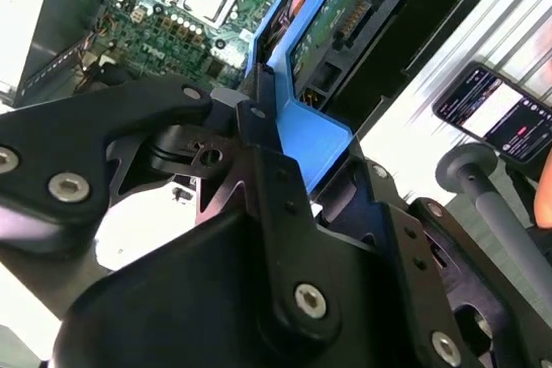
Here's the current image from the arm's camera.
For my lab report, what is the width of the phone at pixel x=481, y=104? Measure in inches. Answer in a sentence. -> A gripper closing on the phone at pixel x=481, y=104 needs an opening of about 3.1 in.
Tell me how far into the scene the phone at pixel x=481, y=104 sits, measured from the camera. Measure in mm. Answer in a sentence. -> The phone at pixel x=481, y=104 has a depth from the camera of 483 mm.
